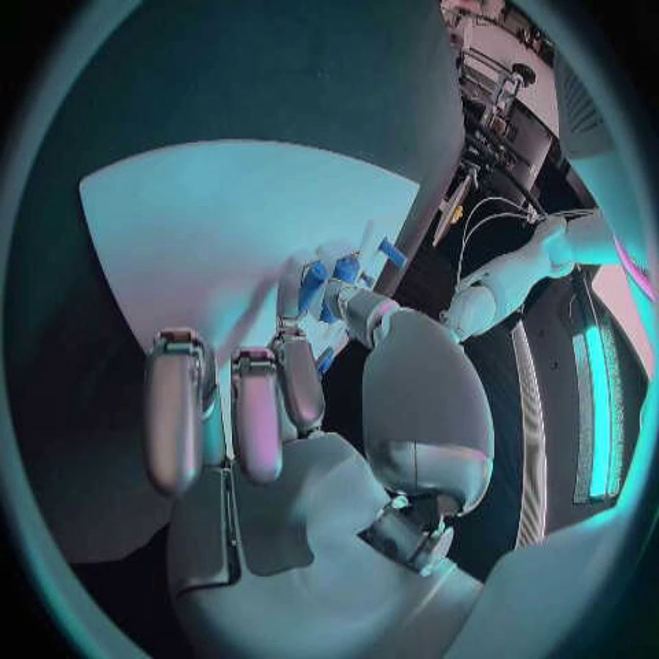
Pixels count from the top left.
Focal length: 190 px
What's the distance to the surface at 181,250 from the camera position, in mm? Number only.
70
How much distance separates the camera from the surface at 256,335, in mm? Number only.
158
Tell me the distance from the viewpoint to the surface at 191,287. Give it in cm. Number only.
8.4
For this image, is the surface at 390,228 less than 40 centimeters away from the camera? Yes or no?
Yes
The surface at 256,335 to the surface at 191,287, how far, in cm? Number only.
7.8
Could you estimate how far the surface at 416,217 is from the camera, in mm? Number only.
373
